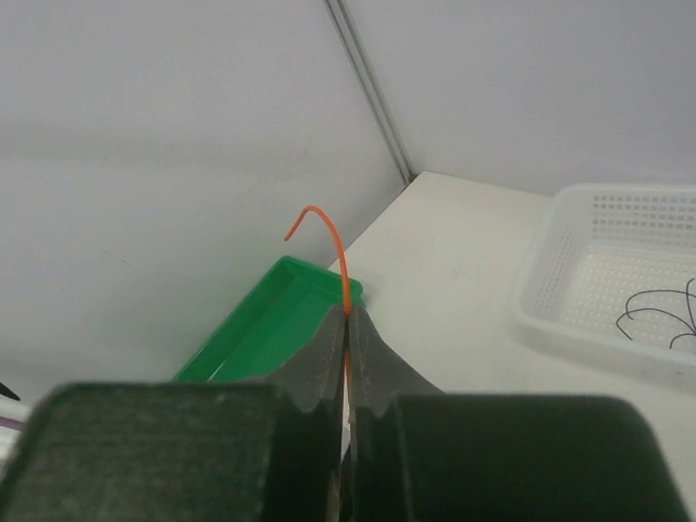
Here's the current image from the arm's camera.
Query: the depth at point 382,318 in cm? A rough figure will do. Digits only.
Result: 77
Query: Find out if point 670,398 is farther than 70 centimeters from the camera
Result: no
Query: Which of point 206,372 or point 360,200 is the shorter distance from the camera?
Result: point 206,372
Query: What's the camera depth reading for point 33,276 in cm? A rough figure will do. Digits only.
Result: 65
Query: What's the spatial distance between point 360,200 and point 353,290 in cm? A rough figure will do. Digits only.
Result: 32
